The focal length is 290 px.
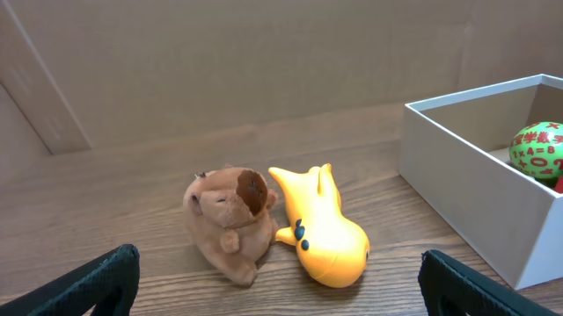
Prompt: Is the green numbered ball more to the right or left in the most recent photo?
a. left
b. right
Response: b

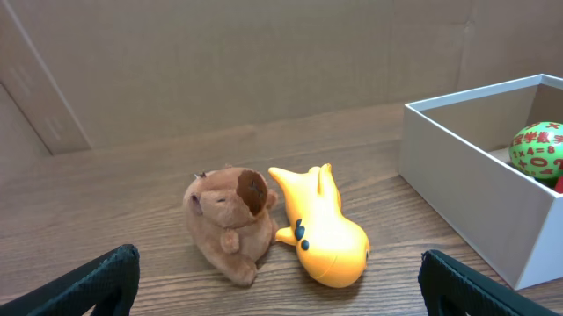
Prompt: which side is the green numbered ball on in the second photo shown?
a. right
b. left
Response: a

